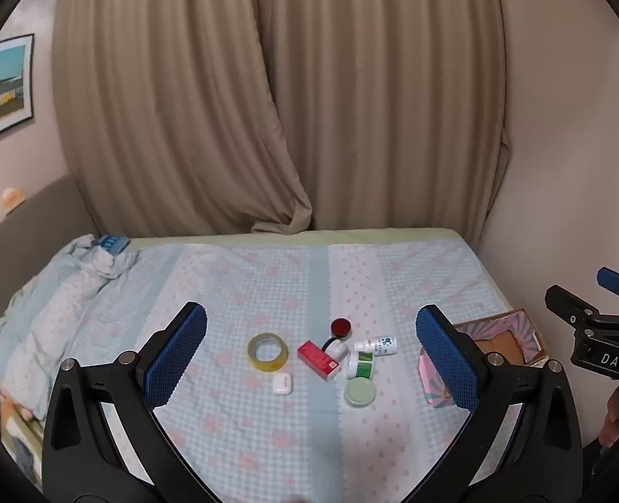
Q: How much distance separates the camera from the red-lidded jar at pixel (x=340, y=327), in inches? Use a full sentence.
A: From the lens, the red-lidded jar at pixel (x=340, y=327) is about 23.1 inches away.
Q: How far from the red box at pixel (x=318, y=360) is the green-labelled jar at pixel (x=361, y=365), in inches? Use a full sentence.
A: A string stretched from the green-labelled jar at pixel (x=361, y=365) to the red box at pixel (x=318, y=360) would measure 3.8 inches.
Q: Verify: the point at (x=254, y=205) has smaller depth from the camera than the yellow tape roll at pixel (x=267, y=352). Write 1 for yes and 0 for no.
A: 0
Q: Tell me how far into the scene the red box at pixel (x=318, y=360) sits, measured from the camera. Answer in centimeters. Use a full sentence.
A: The red box at pixel (x=318, y=360) sits 51.4 centimeters from the camera.
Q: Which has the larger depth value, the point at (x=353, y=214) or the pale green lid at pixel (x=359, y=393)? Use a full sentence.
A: Checking the point at (x=353, y=214) against the pale green lid at pixel (x=359, y=393), the farther from the camera turns out to be the point at (x=353, y=214).
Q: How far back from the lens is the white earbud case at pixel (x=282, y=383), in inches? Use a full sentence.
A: Relative to the camera, the white earbud case at pixel (x=282, y=383) sits at a depth of 19.8 inches.
